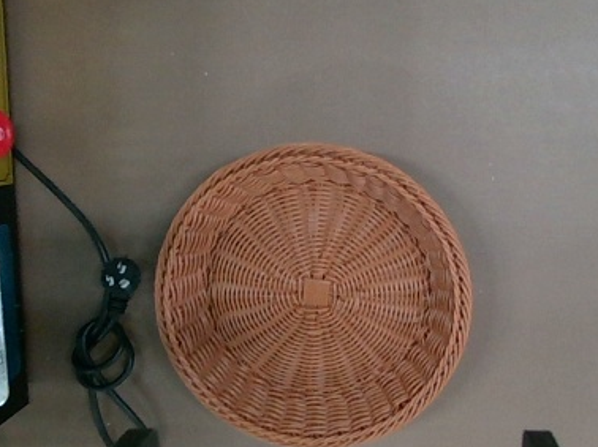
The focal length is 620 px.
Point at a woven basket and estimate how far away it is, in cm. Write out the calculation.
Location: (315, 285)
Edge pixels: (157, 296), (470, 296)
Apparent span = 470 − 157 = 313 px
Actual span ≈ 28.8 cm
Distance from the camera = focal length × actual span ÷ apparent span = 620 × 28.8 ÷ 313 = 57.0 cm
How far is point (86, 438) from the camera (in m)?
0.649
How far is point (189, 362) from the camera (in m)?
0.581
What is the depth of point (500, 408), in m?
0.645
